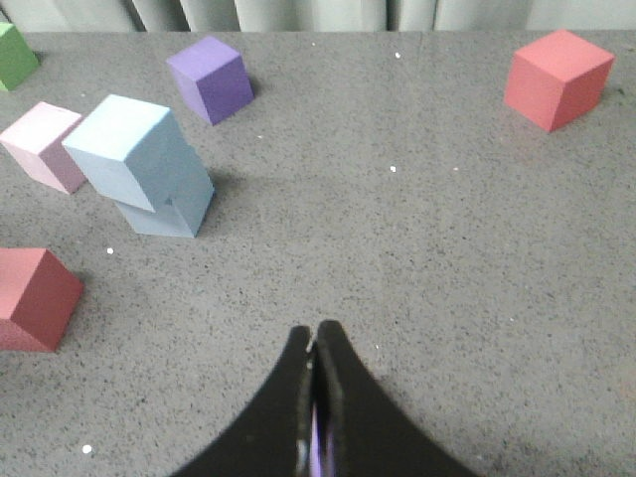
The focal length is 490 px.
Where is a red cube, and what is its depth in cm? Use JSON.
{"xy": [556, 78], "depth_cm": 43.3}
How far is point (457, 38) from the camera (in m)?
0.583
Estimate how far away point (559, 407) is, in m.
0.326
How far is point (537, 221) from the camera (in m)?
0.416
